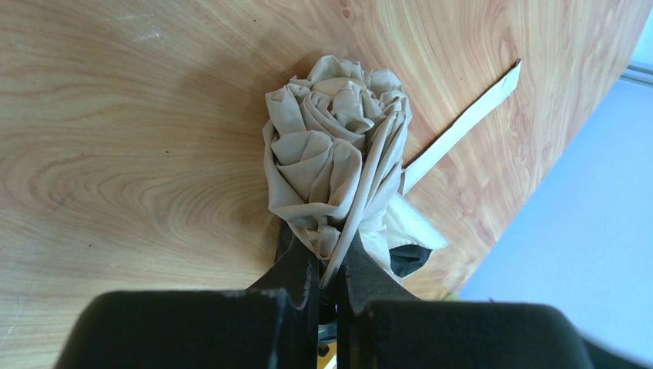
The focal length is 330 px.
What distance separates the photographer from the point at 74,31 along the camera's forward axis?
8.4 cm

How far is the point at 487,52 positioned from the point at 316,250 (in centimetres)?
21.5

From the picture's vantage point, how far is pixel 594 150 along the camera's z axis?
71.7 cm

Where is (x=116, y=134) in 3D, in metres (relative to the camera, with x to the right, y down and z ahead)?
(-0.067, -0.016, 0.102)

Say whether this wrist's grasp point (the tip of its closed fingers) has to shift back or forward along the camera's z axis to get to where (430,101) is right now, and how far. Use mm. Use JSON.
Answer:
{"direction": "forward", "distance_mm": 71}

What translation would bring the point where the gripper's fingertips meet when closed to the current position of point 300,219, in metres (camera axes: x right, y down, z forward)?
(-0.009, -0.007, -0.038)

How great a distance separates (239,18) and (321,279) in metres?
0.088

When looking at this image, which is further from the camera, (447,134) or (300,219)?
(447,134)

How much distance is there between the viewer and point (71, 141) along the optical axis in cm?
9.5

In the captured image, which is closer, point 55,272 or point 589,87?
point 55,272

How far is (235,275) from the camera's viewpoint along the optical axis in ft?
0.577

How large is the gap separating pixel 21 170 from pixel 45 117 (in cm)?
1.7

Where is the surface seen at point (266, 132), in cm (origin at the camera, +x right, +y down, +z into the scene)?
(-2.4, -2.0, 12.2)

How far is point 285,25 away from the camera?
122 millimetres

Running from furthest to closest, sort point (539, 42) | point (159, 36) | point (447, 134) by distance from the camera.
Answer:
point (539, 42) → point (447, 134) → point (159, 36)

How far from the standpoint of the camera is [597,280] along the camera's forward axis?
651 millimetres

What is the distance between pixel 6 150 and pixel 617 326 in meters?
0.859

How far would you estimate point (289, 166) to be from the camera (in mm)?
115

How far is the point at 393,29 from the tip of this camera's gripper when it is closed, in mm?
100

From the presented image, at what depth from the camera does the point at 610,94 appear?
729 mm

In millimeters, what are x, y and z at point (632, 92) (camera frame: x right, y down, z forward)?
(648, -206, 710)

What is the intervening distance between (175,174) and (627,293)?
2.690 ft

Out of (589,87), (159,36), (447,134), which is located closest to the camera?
(159,36)

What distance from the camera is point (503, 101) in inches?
12.21

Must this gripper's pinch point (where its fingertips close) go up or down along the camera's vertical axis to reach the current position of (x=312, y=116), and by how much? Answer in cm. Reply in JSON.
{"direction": "up", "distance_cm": 4.3}

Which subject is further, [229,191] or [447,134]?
[447,134]

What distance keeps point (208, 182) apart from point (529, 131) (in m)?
0.428
